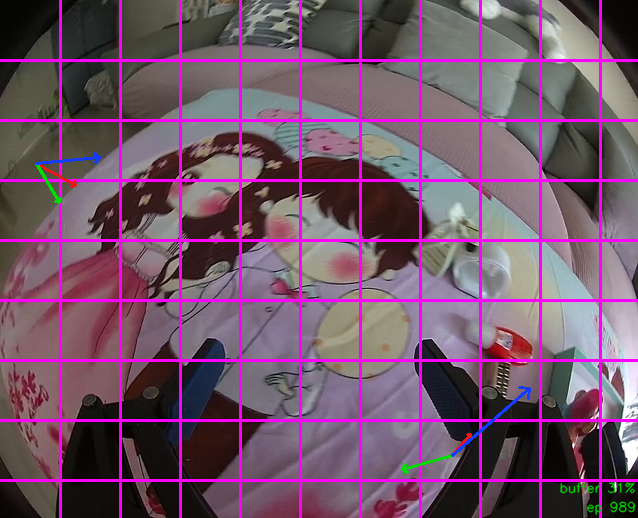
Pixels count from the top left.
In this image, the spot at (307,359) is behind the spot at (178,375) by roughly 7 cm.
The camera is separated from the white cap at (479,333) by 15 cm.
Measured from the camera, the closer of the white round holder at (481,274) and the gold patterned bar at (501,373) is the gold patterned bar.
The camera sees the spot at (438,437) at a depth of 13 cm.
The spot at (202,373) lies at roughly 8 cm from the camera.
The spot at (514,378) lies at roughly 15 cm from the camera.
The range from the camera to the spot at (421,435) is 13 cm.
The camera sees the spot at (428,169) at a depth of 25 cm.
